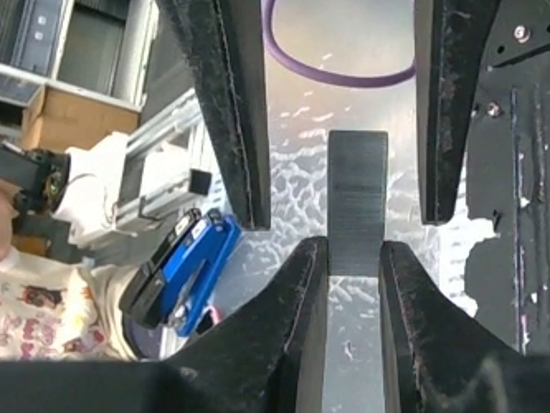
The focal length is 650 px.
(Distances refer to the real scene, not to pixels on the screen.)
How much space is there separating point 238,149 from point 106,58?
4.084 m

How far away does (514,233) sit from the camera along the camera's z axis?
0.385m

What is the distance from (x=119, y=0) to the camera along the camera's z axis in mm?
4126

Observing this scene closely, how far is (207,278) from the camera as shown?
71.1 cm

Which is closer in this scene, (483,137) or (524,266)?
(524,266)

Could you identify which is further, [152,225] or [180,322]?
[152,225]

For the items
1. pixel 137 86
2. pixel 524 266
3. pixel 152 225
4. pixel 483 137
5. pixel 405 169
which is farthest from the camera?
pixel 137 86

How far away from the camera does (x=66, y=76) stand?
3820mm

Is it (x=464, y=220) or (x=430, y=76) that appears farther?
(x=464, y=220)

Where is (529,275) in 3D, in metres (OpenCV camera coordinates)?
(0.152, 0.041, 0.373)

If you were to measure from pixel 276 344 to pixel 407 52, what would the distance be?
1.543 feet

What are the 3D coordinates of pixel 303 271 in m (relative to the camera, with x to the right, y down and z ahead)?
(0.005, 0.012, 0.119)

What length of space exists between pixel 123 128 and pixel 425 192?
11.931 feet

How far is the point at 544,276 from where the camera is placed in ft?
1.197

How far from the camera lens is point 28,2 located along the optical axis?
3.642 m

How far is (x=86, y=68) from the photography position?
3907mm

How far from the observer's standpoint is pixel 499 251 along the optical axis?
0.395m

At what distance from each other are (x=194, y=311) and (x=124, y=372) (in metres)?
0.700

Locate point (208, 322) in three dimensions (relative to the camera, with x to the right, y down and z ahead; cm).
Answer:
(-6.8, 12.4, 72.1)

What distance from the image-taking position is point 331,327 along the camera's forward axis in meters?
0.527

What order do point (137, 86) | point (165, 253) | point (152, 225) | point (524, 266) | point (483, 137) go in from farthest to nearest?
point (137, 86)
point (152, 225)
point (165, 253)
point (483, 137)
point (524, 266)

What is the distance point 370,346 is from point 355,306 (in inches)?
1.44

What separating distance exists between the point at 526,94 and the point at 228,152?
0.326m
